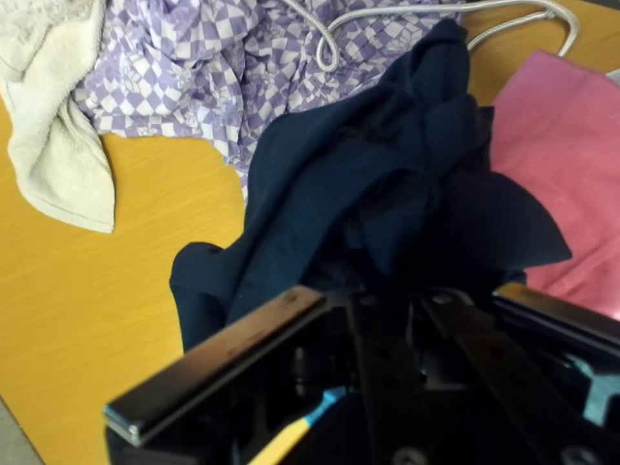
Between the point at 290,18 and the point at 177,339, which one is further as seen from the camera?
the point at 177,339

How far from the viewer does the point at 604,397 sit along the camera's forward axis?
0.343ft

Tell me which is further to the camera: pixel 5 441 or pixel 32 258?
pixel 5 441

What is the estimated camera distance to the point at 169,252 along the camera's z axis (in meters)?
0.572

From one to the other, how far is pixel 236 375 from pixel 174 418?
1.6 cm

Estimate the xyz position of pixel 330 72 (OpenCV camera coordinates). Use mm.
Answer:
(20, -153, 454)

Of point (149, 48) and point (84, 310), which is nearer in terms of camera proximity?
point (149, 48)

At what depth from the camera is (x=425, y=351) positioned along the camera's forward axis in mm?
128

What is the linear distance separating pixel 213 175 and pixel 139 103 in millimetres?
108

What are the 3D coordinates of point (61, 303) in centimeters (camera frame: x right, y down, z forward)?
(-32.9, 9.4, 61.9)

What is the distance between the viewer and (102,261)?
1.936 ft

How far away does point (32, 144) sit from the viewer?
0.509 metres

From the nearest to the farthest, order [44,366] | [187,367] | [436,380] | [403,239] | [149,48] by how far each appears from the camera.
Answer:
[187,367], [436,380], [403,239], [149,48], [44,366]

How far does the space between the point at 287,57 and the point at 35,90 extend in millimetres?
265

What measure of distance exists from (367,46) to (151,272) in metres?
0.365

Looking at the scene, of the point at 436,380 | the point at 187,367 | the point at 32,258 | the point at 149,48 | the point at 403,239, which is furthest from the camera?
the point at 32,258

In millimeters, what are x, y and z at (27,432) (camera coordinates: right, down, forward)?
(-424, 300, 700)

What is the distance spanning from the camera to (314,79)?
470 mm

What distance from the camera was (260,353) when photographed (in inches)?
4.08

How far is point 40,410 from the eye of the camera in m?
0.684

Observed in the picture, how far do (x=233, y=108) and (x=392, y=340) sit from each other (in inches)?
14.99

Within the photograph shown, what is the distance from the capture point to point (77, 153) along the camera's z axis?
1.735 ft
